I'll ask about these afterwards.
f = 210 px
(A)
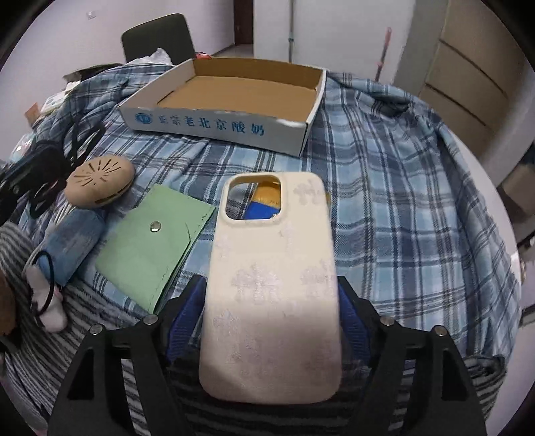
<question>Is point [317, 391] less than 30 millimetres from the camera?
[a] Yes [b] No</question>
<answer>[b] No</answer>
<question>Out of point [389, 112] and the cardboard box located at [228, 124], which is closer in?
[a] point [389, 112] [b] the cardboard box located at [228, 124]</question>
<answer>[b] the cardboard box located at [228, 124]</answer>
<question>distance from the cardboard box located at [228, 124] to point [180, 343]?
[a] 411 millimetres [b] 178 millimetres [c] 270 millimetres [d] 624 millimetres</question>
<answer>[b] 178 millimetres</answer>
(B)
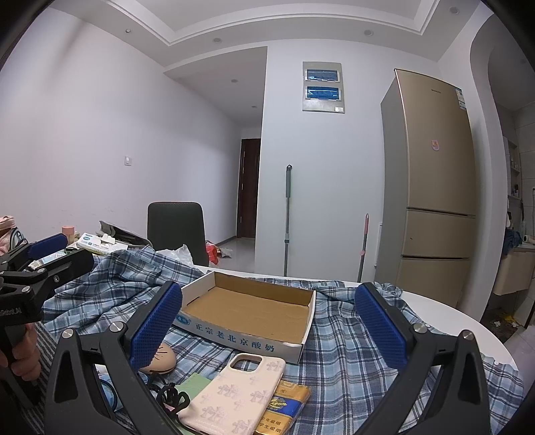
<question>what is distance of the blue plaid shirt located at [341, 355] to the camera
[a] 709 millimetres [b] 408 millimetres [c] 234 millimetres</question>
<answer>[c] 234 millimetres</answer>
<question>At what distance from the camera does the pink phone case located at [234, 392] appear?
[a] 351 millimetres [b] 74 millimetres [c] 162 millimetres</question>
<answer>[c] 162 millimetres</answer>
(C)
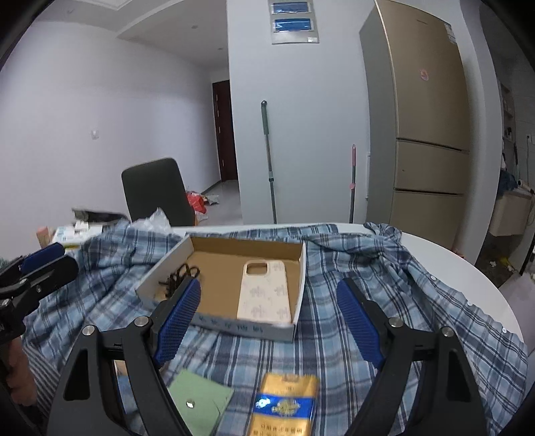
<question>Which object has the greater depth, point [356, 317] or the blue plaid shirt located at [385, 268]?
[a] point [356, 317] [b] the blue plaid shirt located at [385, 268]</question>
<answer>[b] the blue plaid shirt located at [385, 268]</answer>
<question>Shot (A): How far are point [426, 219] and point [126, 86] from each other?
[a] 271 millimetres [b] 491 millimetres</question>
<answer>[b] 491 millimetres</answer>
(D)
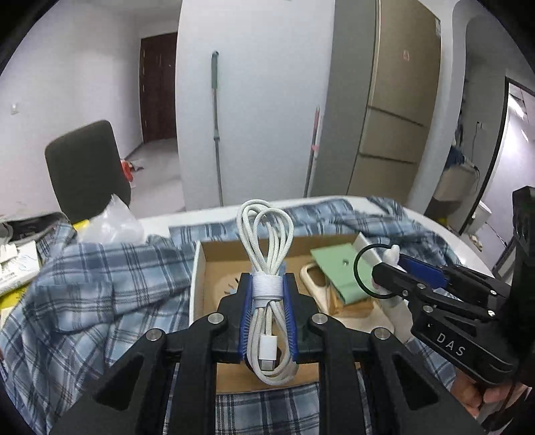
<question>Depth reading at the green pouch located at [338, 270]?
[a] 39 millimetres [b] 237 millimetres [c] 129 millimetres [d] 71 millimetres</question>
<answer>[b] 237 millimetres</answer>
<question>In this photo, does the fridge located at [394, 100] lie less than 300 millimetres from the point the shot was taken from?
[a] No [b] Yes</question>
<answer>[a] No</answer>
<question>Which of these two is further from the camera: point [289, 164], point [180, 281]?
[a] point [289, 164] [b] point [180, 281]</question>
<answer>[a] point [289, 164]</answer>
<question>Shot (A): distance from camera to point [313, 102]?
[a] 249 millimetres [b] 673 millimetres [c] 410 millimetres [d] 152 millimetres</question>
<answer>[a] 249 millimetres</answer>
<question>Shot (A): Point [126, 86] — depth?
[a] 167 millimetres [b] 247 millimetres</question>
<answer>[b] 247 millimetres</answer>
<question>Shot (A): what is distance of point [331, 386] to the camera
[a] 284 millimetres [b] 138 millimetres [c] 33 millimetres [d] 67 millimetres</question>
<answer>[d] 67 millimetres</answer>
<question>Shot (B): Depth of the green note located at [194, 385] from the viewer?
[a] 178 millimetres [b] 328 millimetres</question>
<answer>[a] 178 millimetres</answer>
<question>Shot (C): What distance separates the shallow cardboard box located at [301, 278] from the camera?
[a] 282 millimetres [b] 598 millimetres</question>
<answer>[a] 282 millimetres</answer>
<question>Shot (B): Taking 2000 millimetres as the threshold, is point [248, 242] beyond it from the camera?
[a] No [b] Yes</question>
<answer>[b] Yes</answer>
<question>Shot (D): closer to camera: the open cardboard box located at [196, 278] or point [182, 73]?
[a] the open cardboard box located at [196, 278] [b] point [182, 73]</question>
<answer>[a] the open cardboard box located at [196, 278]</answer>
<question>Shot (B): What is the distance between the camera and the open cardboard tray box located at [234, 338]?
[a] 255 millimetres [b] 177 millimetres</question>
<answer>[a] 255 millimetres</answer>
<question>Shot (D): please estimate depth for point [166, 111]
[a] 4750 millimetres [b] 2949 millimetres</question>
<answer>[b] 2949 millimetres</answer>
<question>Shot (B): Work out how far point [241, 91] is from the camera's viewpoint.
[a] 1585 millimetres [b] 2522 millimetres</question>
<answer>[b] 2522 millimetres</answer>
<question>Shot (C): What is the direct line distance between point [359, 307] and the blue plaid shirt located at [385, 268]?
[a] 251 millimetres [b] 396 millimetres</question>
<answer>[a] 251 millimetres</answer>
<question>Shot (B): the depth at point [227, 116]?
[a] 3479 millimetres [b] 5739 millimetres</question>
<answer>[a] 3479 millimetres</answer>
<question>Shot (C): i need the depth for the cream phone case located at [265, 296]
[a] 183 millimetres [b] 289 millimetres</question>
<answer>[b] 289 millimetres</answer>
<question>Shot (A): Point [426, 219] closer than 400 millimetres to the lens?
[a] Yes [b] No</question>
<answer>[a] Yes</answer>
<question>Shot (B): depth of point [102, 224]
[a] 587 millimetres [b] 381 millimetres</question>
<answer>[a] 587 millimetres</answer>
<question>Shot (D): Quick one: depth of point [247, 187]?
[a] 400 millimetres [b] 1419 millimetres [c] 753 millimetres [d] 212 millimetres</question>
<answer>[b] 1419 millimetres</answer>
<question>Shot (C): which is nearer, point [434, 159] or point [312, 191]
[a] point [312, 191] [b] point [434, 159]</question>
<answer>[b] point [434, 159]</answer>
